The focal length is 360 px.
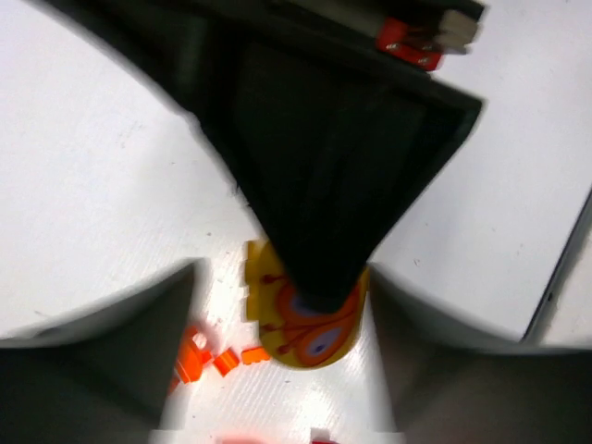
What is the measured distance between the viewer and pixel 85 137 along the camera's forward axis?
31.7 centimetres

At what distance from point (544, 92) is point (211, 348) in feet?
1.203

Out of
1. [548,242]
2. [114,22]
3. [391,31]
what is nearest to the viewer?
[114,22]

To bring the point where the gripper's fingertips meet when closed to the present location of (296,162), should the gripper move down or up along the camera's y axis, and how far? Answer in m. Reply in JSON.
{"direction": "up", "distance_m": 0.034}

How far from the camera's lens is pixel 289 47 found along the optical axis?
8.1 centimetres

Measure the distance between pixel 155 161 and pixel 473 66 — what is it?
292 mm

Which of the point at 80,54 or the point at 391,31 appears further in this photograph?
the point at 80,54

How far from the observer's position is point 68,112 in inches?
12.53

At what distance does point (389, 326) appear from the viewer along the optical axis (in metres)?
0.094

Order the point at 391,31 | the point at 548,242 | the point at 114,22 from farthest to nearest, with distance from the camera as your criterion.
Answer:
the point at 548,242
the point at 391,31
the point at 114,22

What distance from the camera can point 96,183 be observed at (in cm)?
31.5

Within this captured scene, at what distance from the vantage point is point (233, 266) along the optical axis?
12.25 inches

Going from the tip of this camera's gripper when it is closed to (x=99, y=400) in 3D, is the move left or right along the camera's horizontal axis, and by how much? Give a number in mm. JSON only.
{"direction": "left", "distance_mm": 31}

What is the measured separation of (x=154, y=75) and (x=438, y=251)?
288 mm

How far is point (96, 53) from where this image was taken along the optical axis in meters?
0.321

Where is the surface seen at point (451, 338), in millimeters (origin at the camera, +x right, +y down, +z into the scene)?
(32, 23, 73)

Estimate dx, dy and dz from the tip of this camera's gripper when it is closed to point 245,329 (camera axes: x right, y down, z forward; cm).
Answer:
(-3.6, 7.2, 16.0)

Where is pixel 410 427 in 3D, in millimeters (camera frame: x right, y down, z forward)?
(26, 45, 80)

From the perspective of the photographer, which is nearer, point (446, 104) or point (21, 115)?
point (446, 104)

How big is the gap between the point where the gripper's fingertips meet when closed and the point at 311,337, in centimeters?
3.0

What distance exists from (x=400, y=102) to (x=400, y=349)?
0.060m

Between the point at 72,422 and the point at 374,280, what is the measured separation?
0.086 meters

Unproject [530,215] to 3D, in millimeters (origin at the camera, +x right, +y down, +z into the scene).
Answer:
(205, -7, 312)

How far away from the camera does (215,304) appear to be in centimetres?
31.0

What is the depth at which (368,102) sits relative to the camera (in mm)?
89

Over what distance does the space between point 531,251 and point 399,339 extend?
0.288 meters
